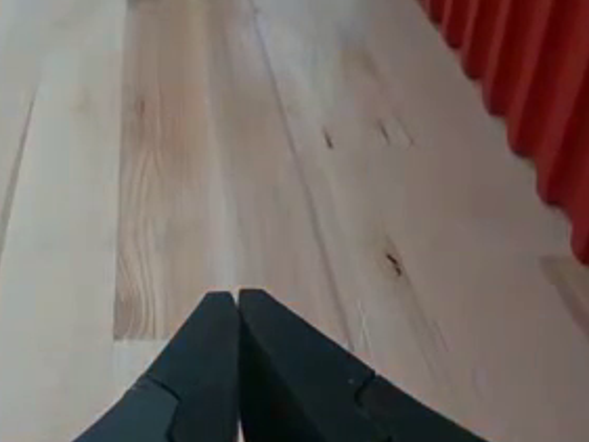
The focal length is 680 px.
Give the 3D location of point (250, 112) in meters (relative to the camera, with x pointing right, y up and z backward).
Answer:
(-0.022, 0.052, -0.325)

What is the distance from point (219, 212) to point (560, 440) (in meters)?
0.138

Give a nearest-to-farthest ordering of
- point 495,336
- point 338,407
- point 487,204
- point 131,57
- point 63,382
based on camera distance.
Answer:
point 338,407 → point 63,382 → point 495,336 → point 487,204 → point 131,57

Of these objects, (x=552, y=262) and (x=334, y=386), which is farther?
(x=552, y=262)

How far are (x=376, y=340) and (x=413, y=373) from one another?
16 millimetres

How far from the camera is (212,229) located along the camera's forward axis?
0.868 feet

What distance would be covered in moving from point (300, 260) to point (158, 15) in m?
0.207

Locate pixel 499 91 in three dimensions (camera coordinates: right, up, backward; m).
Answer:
(0.091, 0.060, -0.330)

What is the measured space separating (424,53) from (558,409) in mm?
213

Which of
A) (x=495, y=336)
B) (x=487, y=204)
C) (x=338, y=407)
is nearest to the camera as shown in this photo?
(x=338, y=407)

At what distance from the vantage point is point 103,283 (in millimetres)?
238

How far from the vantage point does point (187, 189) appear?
0.280 m

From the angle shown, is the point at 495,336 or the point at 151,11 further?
the point at 151,11

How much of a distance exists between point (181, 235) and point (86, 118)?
0.304 feet

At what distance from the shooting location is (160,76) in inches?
13.48

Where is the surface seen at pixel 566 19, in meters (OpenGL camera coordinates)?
(0.099, 0.075, -0.270)

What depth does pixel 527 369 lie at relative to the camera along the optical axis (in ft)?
0.761

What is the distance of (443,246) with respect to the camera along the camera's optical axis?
0.887 ft

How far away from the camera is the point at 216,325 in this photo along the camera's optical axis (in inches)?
3.49

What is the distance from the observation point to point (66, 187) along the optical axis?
27.4cm

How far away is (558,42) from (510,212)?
0.067 m

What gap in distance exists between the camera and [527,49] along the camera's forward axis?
30.5cm
